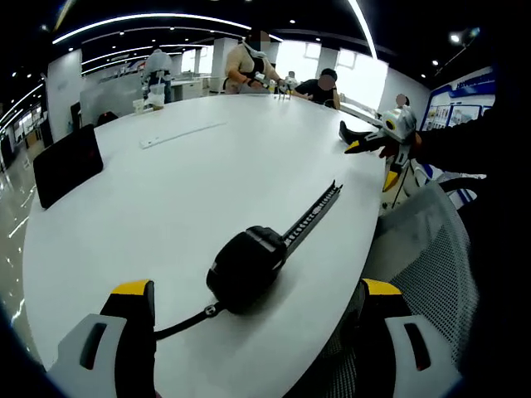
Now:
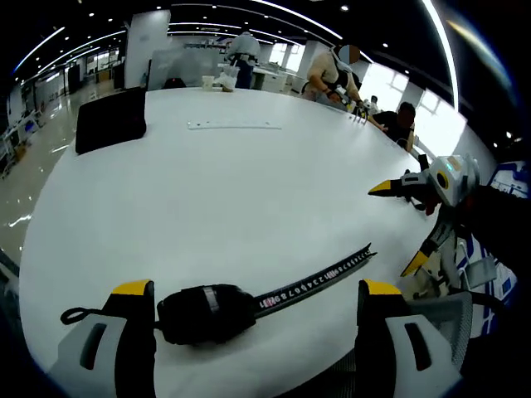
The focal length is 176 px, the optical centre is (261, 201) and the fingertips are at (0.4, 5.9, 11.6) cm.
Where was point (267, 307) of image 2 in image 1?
[285, 249]
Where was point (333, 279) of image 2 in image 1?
[320, 213]
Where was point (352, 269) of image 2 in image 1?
[330, 201]
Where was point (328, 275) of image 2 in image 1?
[315, 211]
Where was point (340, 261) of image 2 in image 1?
[318, 199]
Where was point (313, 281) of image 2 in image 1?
[306, 219]
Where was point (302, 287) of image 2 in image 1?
[301, 225]
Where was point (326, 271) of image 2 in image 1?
[312, 209]
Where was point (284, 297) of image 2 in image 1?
[293, 237]
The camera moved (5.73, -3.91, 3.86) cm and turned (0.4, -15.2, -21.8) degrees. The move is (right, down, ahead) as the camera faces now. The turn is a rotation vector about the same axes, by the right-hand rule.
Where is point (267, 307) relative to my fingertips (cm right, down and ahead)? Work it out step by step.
Match in image 1: (285, 249)
Lens distortion: noticeable, but triangulation still works here
Without the rotation = (285, 249) rotated by (-0.4, 15.2, 21.8) degrees = (313, 268)
Parallax in x = 313 - 267 = 46 px
Pixels from centre = 313 - 261 = 52 px
Depth = (focal length * move right - pixels from centre * move ahead) / parallax = (176 * 5.73 - 52 * 3.86) / 46 = (1008.48 - 200.72) / 46 = 807.76 / 46 = 17.6 cm
Right of the camera ~ 0.7 cm
Down from the camera ~ 12.1 cm
Offset = (right, down, depth) - fingertips = (0.7, 12.1, 17.6) - (0.4, 5.9, 11.6) = (0.3, 6.2, 6.0) cm
Would the fingertips close on that exact spot? no
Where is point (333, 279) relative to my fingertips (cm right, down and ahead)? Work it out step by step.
Match in image 1: (320, 213)
Lens distortion: too large to triangulate
Estimated depth ~ 22.0 cm
Right of the camera ~ 10.3 cm
Down from the camera ~ 11.2 cm
Offset = (right, down, depth) - fingertips = (10.3, 11.2, 22.0) - (0.4, 5.9, 11.6) = (9.9, 5.3, 10.4) cm
Would the fingertips close on that exact spot? no
